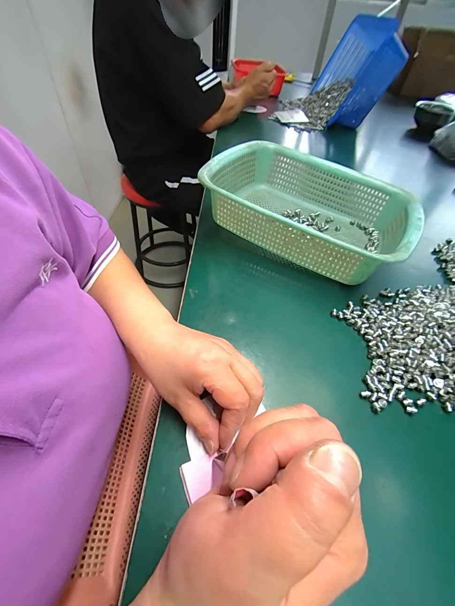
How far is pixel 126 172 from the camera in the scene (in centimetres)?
103.4

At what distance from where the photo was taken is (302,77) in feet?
4.827

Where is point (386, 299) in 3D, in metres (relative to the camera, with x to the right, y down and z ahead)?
(0.211, -0.005, 0.367)

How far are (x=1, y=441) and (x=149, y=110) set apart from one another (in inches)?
36.66

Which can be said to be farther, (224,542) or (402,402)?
(402,402)

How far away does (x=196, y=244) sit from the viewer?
42.3 cm

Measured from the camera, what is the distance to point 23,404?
0.160 meters

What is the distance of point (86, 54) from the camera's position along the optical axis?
1.346 metres

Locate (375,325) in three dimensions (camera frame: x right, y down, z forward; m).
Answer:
(0.176, 0.026, 0.329)

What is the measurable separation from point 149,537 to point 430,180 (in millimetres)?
1087

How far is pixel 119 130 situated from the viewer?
0.905 meters

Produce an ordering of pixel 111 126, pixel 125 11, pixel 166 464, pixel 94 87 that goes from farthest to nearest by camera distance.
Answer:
1. pixel 94 87
2. pixel 111 126
3. pixel 125 11
4. pixel 166 464

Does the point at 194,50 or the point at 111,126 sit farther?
the point at 111,126

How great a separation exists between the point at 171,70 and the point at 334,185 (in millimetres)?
571

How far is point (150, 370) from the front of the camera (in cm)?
23.1

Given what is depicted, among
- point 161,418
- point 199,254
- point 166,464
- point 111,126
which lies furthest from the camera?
point 111,126

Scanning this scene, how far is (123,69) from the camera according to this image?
759 mm

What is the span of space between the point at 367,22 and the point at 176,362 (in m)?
1.172

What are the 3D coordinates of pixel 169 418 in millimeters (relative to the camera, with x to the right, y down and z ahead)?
(-52, 104, 248)

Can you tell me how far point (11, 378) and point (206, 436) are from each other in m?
0.139

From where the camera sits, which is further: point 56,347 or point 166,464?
point 166,464

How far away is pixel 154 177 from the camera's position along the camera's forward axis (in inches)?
38.31

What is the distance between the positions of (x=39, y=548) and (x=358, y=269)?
37.9 cm
